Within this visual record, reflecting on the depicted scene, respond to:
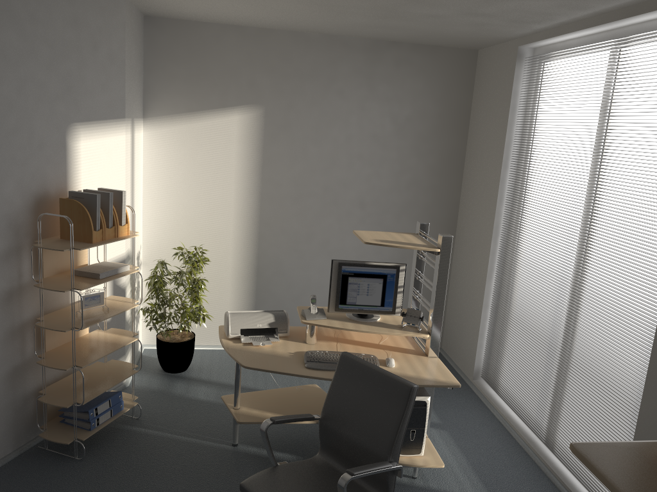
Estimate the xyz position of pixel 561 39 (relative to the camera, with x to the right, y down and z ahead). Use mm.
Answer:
(1671, -1487, 4088)

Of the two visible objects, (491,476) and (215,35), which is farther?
(215,35)

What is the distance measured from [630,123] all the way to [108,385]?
12.3ft

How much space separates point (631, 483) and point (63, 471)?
10.9 feet

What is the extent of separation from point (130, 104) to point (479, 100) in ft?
9.99

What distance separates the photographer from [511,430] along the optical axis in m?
4.36

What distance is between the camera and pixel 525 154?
4.67 m

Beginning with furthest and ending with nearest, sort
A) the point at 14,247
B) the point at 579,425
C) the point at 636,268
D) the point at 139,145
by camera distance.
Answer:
the point at 139,145
the point at 579,425
the point at 14,247
the point at 636,268

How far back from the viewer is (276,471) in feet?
9.03

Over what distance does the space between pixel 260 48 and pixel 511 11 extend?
2258mm

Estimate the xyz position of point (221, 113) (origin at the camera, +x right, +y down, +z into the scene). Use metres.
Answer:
(-0.95, -1.18, 5.07)

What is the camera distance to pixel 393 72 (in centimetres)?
522

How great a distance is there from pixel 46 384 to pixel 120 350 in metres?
0.76

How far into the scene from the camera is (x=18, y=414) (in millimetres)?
3616

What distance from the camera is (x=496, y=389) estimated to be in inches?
189

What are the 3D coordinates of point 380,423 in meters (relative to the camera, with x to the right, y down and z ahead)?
(0.25, 0.84, 2.69)

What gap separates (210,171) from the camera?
5166mm

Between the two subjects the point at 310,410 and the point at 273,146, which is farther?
the point at 273,146

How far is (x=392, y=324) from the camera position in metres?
3.93

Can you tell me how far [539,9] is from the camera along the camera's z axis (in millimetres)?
3482

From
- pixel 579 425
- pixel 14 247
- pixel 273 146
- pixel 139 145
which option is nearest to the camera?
pixel 14 247

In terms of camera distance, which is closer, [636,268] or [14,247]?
[636,268]

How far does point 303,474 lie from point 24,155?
2.44 metres
